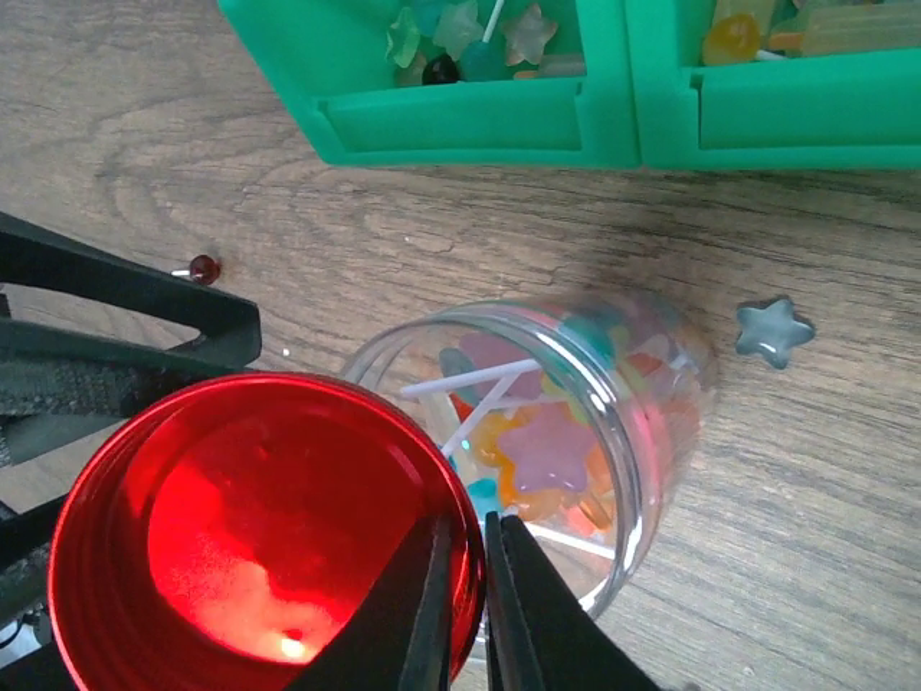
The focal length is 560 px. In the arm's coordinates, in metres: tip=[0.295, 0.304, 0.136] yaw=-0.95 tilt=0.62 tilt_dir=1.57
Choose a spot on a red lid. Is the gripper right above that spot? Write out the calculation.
Red lid: pixel (232, 526)
Going straight down, the gripper lands at: (467, 548)
Error right in the picture ≈ -0.038 m
Error up in the picture ≈ 0.002 m
Picture right, in the arm's axes = (cos(yaw), sin(yaw)) = (cos(-0.95), sin(-0.95)) = (0.582, -0.813)
Picture up, in the arm's axes = (-sin(yaw), cos(yaw)) = (0.813, 0.582)
Move = error right · picture right + error up · picture up = -0.038 · (0.582, -0.813) + 0.002 · (0.813, 0.582) = (-0.020, 0.032) m
Goal = tip + move = (0.295, 0.304) + (-0.020, 0.032) = (0.275, 0.336) m
Length of the move = √((-0.020)² + 0.032²) = 0.038 m
Lined up (within 0.02 m)? 0.038 ≥ 0.02, so no
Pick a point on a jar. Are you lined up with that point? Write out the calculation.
Jar: pixel (564, 403)
Going straight down, the gripper lands at: (467, 548)
Error right in the picture ≈ 0.008 m
Error up in the picture ≈ 0.021 m
Picture right, in the arm's axes = (cos(yaw), sin(yaw)) = (cos(-0.95), sin(-0.95)) = (0.582, -0.813)
Picture up, in the arm's axes = (-sin(yaw), cos(yaw)) = (0.813, 0.582)
Move = error right · picture right + error up · picture up = 0.008 · (0.582, -0.813) + 0.021 · (0.813, 0.582) = (0.022, 0.006) m
Goal = tip + move = (0.295, 0.304) + (0.022, 0.006) = (0.317, 0.310) m
Length of the move = √(0.022² + 0.006²) = 0.023 m
Lined up (within 0.02 m)? 0.023 ≥ 0.02, so no
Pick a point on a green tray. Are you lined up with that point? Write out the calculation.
Green tray: pixel (643, 107)
Going straight down, the gripper lands at: (467, 548)
Error right in the picture ≈ 0.011 m
Error up in the picture ≈ 0.091 m
Picture right, in the arm's axes = (cos(yaw), sin(yaw)) = (cos(-0.95), sin(-0.95)) = (0.582, -0.813)
Picture up, in the arm's axes = (-sin(yaw), cos(yaw)) = (0.813, 0.582)
Move = error right · picture right + error up · picture up = 0.011 · (0.582, -0.813) + 0.091 · (0.813, 0.582) = (0.080, 0.044) m
Goal = tip + move = (0.295, 0.304) + (0.080, 0.044) = (0.375, 0.348) m
Length of the move = √(0.080² + 0.044²) = 0.091 m
Lined up (within 0.02 m)? 0.091 ≥ 0.02, so no
